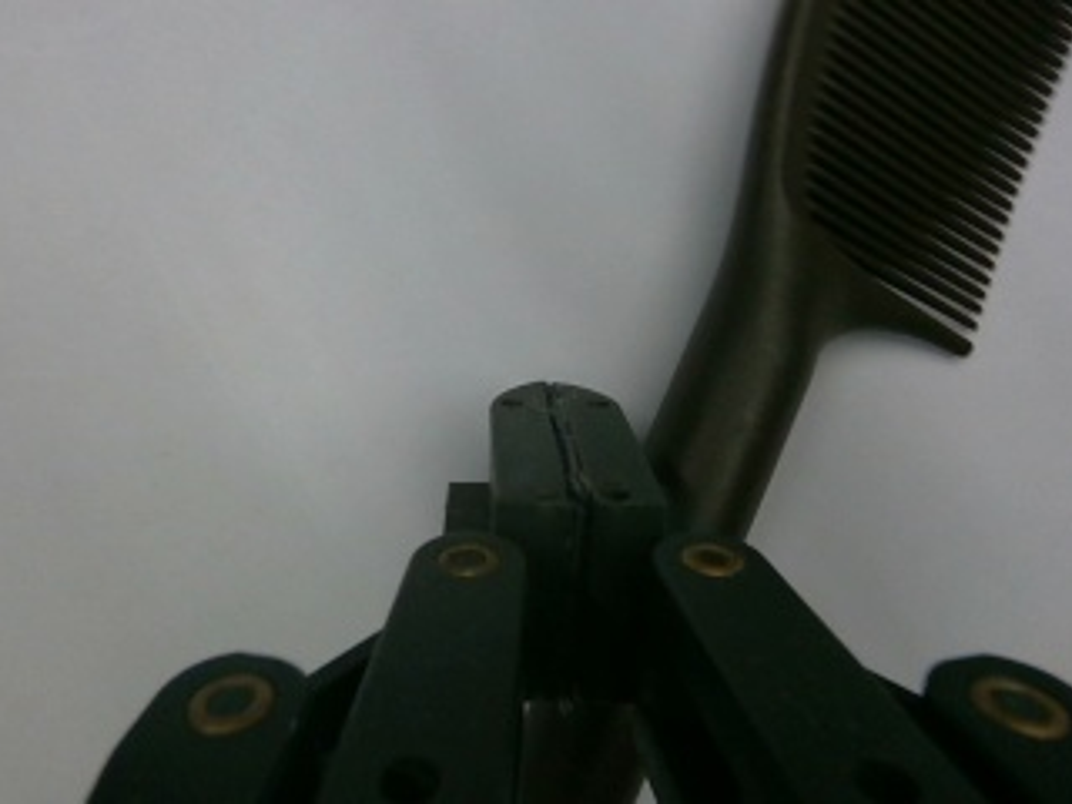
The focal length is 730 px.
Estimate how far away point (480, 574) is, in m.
0.066
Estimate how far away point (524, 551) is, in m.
0.074
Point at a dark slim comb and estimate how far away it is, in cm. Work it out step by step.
Pixel: (909, 85)
Endpoints: (739, 214), (984, 295)
Size in pixels = √((984 - 739)² + (295 - 214)²) = 258 px
True size ≈ 4.3 cm
Depth = focal length × true size / size in pixels = 730 × 4.3 / 258 = 12.2 cm
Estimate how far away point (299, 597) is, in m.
0.114
